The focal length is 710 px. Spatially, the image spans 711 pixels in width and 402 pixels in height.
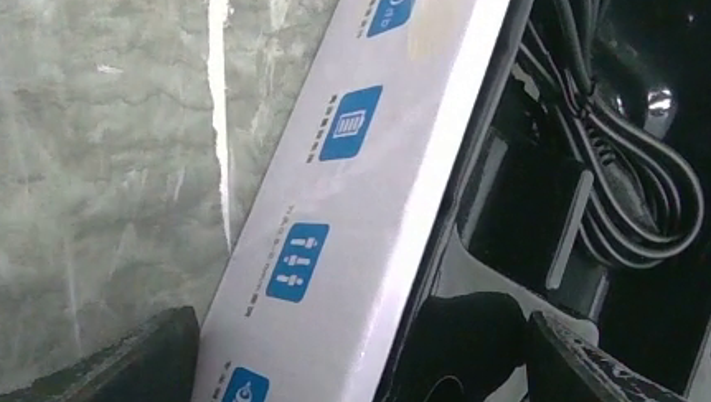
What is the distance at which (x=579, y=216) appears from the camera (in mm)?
177

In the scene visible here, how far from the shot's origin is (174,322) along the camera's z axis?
0.132m

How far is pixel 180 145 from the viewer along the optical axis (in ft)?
0.493

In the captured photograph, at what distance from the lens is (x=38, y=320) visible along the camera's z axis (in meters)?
0.132

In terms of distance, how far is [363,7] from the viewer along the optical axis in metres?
0.162

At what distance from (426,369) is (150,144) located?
0.232 ft

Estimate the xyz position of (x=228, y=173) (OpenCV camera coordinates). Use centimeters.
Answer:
(-2.8, -0.6, 15.9)

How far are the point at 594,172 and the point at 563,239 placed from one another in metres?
0.022

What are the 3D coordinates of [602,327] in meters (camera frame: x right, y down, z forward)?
(0.073, 0.037, 0.205)

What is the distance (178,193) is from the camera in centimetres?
15.1

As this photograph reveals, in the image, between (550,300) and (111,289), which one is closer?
(111,289)

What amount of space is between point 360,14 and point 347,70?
0.050 feet

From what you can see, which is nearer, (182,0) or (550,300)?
(182,0)

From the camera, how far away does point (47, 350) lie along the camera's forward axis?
13.4cm

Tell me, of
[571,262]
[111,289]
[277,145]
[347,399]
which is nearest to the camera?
[347,399]

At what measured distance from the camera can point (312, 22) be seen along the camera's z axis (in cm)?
17.3

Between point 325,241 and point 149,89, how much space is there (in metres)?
0.047

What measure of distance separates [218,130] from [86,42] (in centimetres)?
3.3

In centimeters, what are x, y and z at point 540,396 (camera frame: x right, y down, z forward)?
(3.4, 3.6, 12.8)

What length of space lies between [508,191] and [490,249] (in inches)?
0.63

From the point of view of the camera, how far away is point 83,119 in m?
0.135

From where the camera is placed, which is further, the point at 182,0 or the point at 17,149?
the point at 182,0

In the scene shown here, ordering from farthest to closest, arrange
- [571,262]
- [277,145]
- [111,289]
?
1. [571,262]
2. [277,145]
3. [111,289]
